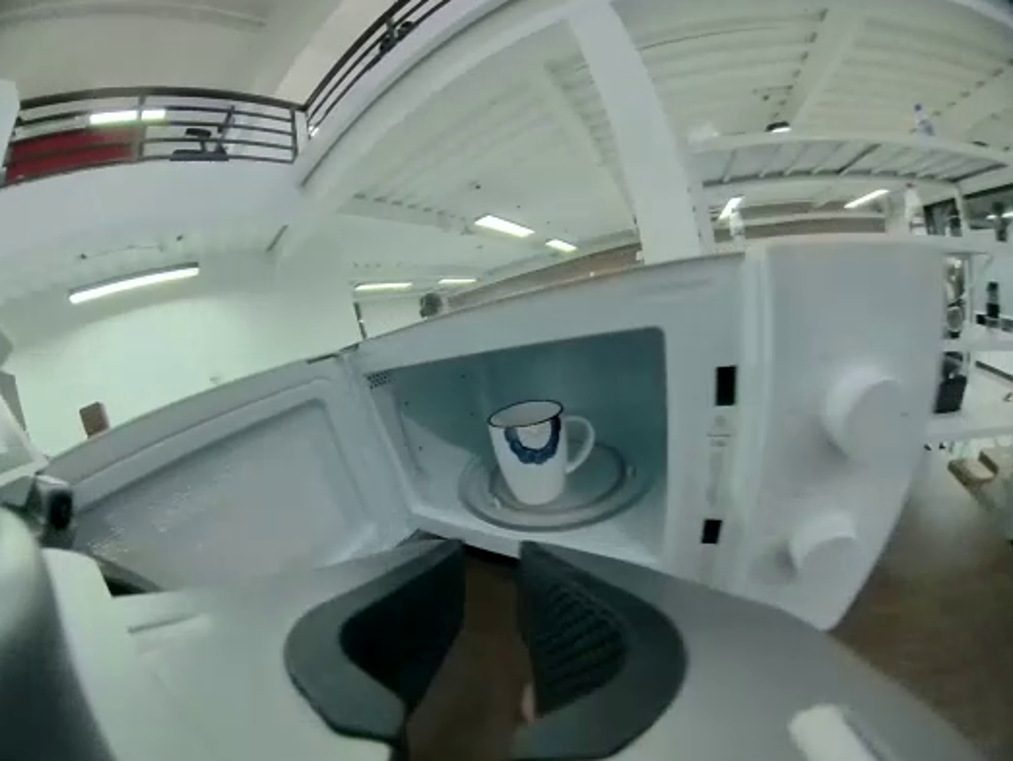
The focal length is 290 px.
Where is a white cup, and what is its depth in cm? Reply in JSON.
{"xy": [524, 431], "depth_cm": 24.8}
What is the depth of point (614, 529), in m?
0.231
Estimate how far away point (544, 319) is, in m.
0.169
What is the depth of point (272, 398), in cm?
21.0
